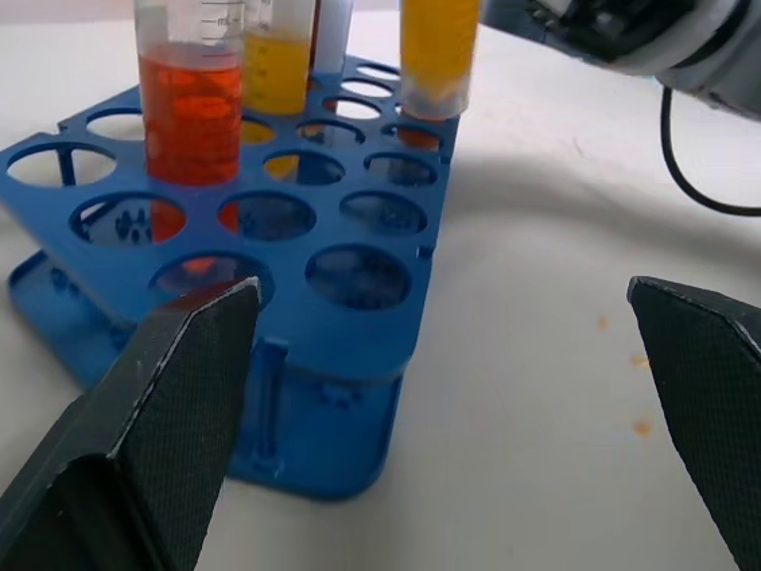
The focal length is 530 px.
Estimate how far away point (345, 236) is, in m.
0.154
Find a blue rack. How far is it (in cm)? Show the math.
Position in the image: (337, 240)
Edges: (10, 211), (424, 296)
Size in pixels = sqrt((424 - 10)**2 + (296 - 211)**2) = 423 px
True size ~ 11.1 cm
Distance from the camera = focal length * true size / size in pixels = 530 * 11.1 / 423 = 13.9 cm
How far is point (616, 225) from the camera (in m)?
0.294
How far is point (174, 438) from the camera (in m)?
0.066
